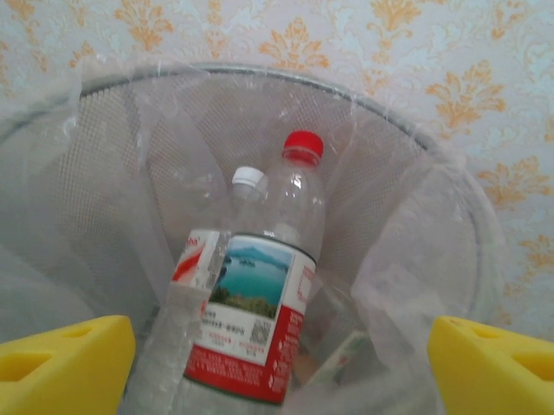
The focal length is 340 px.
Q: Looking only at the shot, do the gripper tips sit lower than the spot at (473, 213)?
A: yes
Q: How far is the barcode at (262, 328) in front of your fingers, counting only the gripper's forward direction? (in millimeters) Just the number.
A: 72
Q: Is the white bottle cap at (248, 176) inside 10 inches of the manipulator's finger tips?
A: yes
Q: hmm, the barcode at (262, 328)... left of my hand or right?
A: left
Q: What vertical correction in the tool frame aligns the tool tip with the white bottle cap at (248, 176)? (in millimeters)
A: 33 down
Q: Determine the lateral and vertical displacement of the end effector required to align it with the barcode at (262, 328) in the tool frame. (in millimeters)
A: 10 left, 73 down
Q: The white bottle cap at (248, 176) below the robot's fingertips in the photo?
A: no
